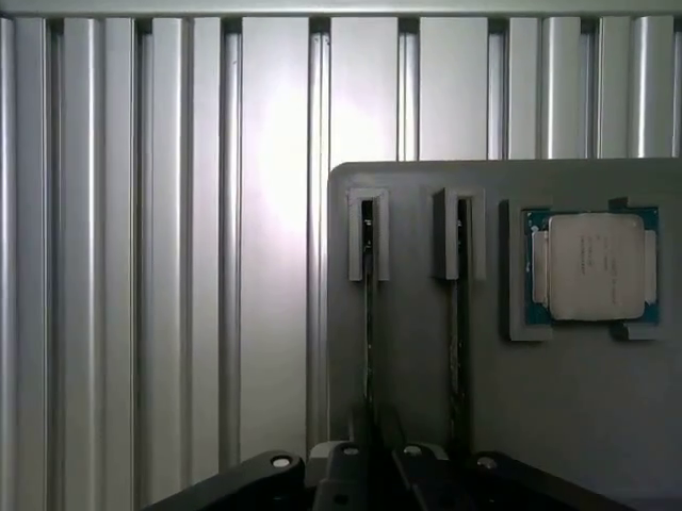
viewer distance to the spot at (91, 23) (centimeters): 18.8
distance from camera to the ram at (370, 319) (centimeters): 17.2
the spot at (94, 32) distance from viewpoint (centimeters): 18.8
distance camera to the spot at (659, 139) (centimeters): 18.3
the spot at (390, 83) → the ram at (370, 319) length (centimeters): 10.5
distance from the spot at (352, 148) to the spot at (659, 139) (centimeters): 13.6
